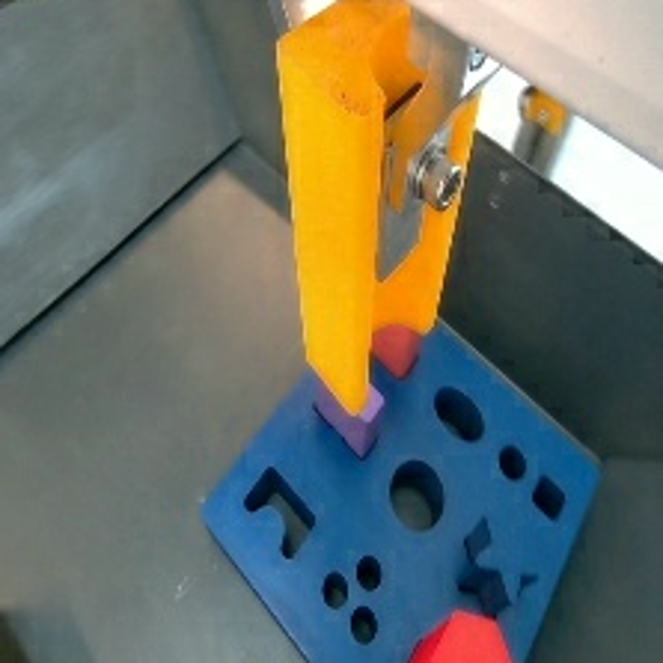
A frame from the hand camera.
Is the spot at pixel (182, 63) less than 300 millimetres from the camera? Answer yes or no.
No
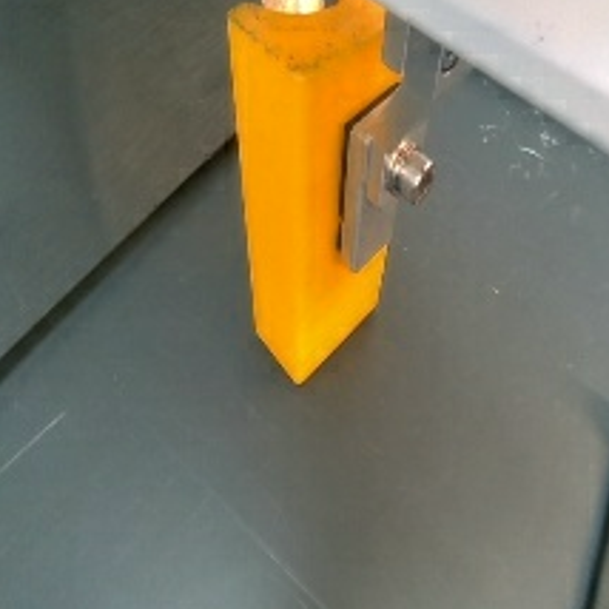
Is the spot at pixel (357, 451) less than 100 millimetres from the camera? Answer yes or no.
No
